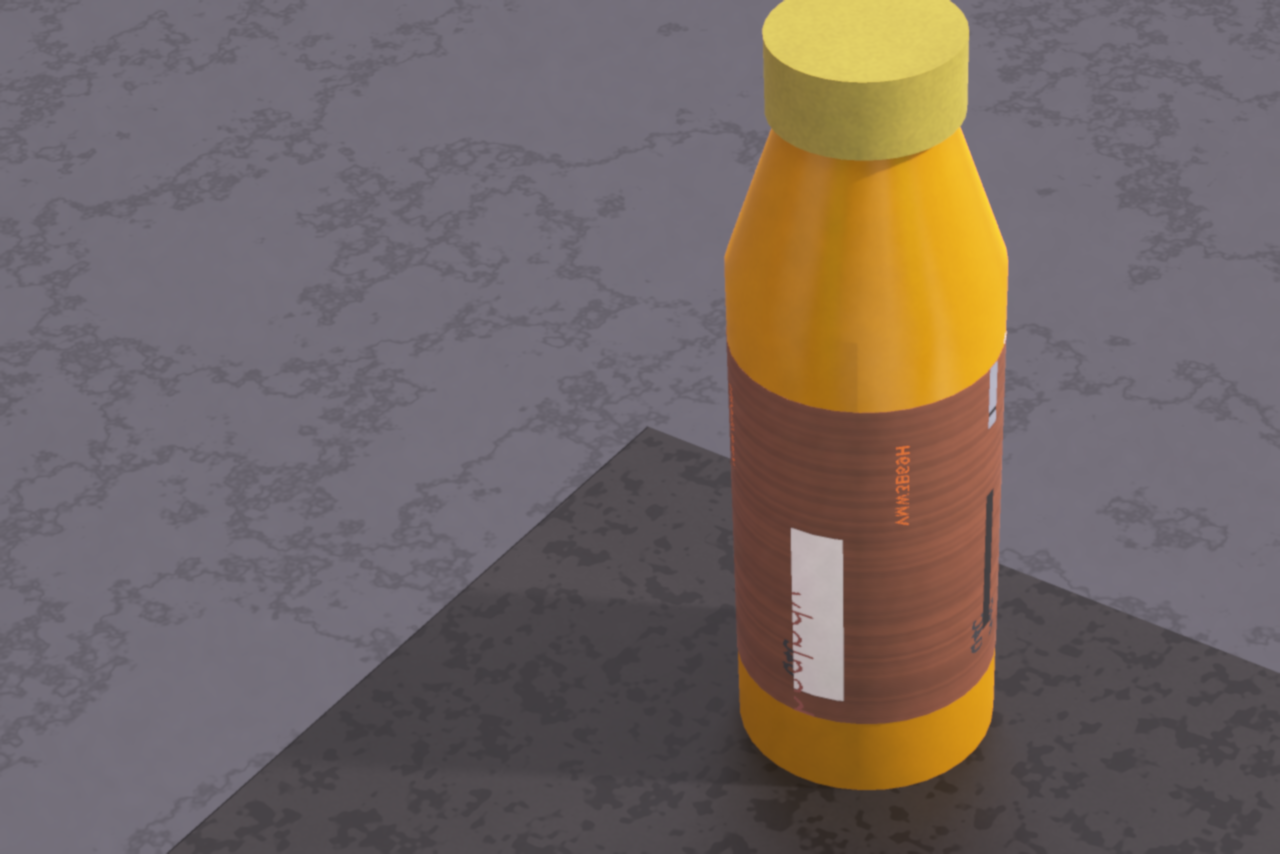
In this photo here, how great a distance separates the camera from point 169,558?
6.338ft

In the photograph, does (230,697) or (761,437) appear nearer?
(761,437)

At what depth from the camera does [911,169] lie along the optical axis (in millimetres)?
430

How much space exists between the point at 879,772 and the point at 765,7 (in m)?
2.03

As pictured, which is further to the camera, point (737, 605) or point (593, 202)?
point (593, 202)

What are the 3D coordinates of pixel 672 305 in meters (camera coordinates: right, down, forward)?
(0.023, -0.088, 2.137)

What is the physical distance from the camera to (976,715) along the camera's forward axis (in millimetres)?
495

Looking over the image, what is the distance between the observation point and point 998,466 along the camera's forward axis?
47.0 cm

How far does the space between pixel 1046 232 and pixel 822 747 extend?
5.689ft

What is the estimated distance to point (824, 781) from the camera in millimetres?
493

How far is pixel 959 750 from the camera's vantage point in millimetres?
495

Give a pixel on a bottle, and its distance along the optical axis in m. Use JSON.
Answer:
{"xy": [866, 400], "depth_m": 0.444}

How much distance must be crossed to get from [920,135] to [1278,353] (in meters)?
1.68

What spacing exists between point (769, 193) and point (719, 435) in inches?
61.88

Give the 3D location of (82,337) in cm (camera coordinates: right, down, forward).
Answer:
(-40.4, -6.5, 213.9)

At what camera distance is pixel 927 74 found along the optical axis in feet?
1.38

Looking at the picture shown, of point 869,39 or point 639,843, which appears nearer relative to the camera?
point 869,39

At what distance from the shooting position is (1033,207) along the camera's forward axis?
2.22 metres
